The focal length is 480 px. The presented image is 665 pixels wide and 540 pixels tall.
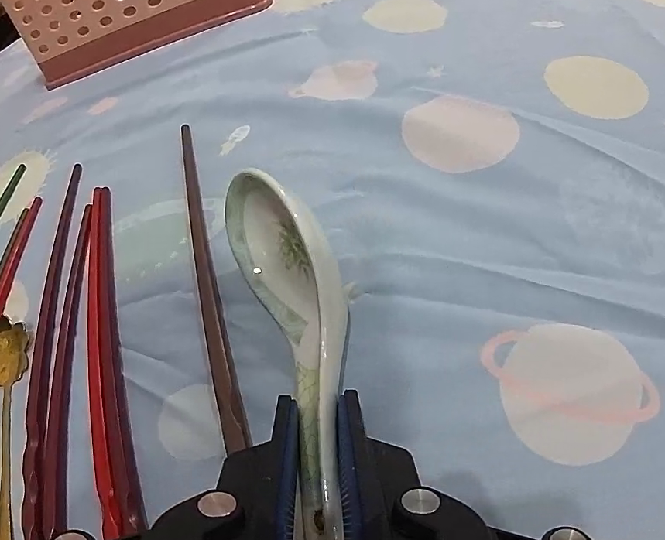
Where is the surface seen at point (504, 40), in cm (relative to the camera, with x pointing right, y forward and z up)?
(9.1, 22.3, 12.2)

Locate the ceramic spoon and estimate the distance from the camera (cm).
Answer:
[293,269], 14.1 cm

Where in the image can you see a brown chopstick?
(212, 300)

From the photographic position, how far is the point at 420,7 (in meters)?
0.259

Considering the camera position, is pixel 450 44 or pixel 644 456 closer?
pixel 644 456

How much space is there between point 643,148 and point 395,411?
0.484 feet

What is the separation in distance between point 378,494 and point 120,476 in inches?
3.25

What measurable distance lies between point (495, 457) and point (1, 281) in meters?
0.211

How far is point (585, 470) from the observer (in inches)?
4.05

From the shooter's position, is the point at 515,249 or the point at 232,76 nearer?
the point at 515,249

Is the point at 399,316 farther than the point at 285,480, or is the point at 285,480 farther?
the point at 399,316

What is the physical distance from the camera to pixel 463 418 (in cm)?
11.8

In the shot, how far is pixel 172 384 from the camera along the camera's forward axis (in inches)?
5.47

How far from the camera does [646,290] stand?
0.420 feet

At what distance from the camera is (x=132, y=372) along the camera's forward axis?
14.4cm

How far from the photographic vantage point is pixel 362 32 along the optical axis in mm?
246

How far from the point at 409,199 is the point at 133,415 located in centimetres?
11.7

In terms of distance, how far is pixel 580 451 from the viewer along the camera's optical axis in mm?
106

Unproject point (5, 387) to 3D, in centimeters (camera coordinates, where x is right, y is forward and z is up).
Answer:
(-12.6, 15.0, -4.4)
